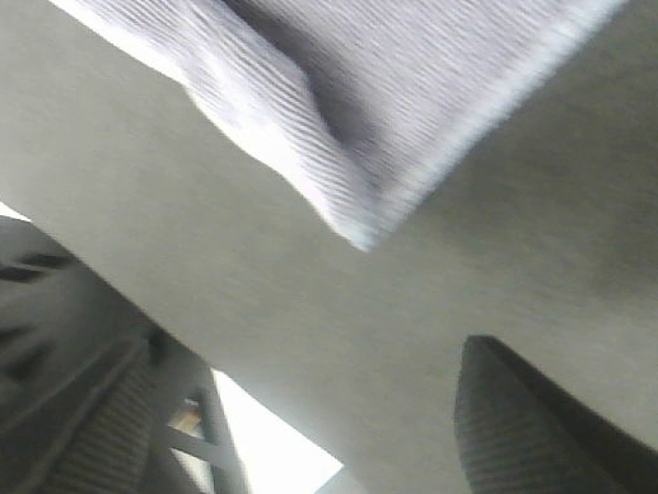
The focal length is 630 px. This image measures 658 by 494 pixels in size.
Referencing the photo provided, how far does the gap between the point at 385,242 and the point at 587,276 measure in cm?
5.4

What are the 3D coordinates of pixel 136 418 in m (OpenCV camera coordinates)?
(-0.034, 0.031, 0.115)

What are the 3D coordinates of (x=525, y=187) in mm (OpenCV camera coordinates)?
(48, -15, 159)

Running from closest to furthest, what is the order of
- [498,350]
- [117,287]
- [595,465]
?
[595,465], [498,350], [117,287]

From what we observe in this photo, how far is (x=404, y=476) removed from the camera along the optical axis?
24.6 cm

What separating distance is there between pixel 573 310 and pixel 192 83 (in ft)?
0.39

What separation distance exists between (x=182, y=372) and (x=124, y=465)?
40.6 cm

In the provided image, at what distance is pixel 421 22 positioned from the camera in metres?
0.15

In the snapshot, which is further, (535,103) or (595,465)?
(535,103)

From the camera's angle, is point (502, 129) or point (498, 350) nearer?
point (498, 350)

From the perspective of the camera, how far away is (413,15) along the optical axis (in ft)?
0.48

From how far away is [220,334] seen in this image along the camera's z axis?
0.25 metres

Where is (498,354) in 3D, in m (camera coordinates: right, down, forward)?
(0.029, 0.018, 0.111)

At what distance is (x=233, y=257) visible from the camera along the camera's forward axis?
0.22 m

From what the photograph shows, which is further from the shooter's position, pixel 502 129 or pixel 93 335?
pixel 93 335

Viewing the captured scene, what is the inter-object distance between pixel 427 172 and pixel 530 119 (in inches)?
1.18

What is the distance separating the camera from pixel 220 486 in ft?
1.44

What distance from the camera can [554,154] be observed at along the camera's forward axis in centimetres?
15.1

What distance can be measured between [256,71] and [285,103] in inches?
0.44

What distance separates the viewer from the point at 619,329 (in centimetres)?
17.0

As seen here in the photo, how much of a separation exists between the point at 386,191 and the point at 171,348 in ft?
1.23

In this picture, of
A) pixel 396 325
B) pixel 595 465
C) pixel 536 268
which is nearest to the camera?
pixel 595 465

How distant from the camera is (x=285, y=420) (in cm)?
25.9
